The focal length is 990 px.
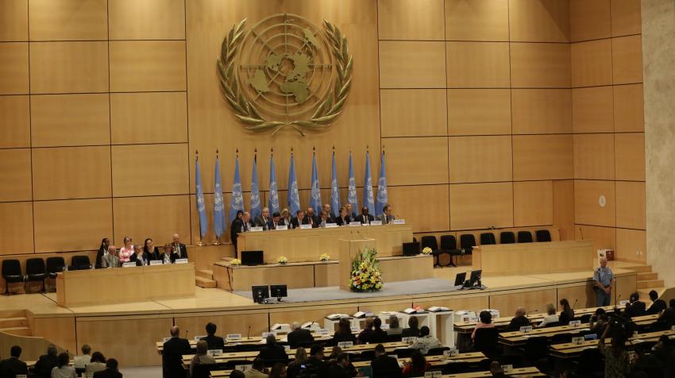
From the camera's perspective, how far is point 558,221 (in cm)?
2458

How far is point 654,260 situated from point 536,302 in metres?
4.06

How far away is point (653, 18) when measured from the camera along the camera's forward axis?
21.9m

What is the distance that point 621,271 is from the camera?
69.1ft

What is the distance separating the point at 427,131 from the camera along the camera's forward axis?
23.4 meters

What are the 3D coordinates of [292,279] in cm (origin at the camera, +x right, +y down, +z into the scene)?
(-89, 179, 1966)

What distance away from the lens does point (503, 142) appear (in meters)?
24.1

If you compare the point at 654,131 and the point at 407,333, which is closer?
the point at 407,333

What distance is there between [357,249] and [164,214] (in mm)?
5003

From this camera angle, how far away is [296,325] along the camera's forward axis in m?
14.6

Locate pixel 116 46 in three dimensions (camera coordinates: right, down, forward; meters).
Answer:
(-4.71, -3.04, 21.14)

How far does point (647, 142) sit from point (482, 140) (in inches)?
151

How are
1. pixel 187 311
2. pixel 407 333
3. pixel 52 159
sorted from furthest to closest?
pixel 52 159 → pixel 187 311 → pixel 407 333

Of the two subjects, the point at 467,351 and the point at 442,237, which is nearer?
the point at 467,351

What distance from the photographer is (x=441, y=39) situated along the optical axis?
23516mm

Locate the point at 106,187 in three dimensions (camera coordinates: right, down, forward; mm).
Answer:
(-4914, -25, 21141)

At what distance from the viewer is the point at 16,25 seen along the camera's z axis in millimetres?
20531

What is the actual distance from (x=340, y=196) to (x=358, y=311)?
5351 millimetres

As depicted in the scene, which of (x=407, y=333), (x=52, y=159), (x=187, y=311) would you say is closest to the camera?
(x=407, y=333)

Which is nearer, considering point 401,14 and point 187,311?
point 187,311

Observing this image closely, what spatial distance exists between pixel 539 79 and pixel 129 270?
11.5m

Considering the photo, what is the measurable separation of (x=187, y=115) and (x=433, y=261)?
6206mm

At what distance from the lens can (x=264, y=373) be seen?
38.4 feet
